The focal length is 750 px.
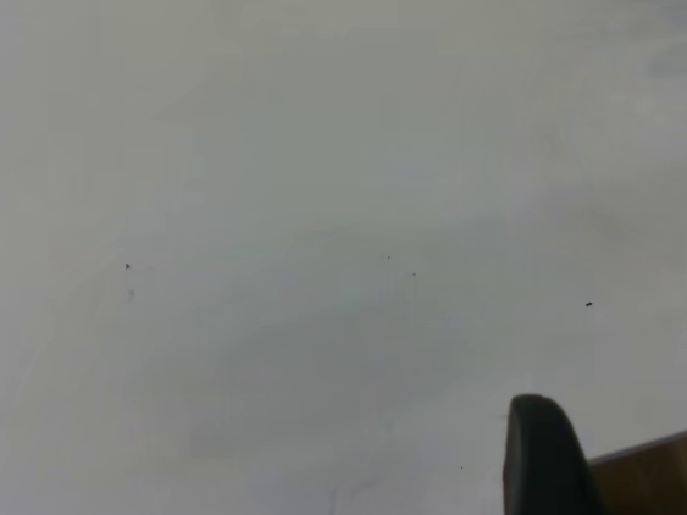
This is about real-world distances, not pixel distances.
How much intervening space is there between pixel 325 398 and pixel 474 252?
5.19 inches

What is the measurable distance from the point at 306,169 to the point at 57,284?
0.177 m

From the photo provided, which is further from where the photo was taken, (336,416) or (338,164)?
(338,164)

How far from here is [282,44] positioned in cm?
56.8

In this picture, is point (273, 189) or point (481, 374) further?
point (273, 189)

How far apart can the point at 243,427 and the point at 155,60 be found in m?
0.293

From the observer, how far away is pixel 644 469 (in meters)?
0.407

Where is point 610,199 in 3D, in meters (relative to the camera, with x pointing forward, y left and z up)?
(0.479, -0.172, 0.037)

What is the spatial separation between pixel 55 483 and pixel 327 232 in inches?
8.57

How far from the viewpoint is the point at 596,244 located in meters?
0.465

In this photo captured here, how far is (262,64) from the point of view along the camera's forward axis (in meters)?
0.561

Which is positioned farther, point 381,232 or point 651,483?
point 381,232

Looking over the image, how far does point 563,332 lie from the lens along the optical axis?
1.443 ft

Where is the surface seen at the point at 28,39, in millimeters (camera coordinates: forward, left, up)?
(592, 241, 167)

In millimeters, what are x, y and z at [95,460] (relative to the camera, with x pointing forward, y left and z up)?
(431, 141, -116)

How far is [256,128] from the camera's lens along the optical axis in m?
0.533

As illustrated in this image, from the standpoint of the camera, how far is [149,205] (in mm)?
509

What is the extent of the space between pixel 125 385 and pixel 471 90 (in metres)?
0.305

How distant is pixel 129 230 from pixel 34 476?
16.3 cm

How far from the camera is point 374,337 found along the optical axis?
0.450 metres

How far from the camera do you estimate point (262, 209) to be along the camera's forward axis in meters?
0.500
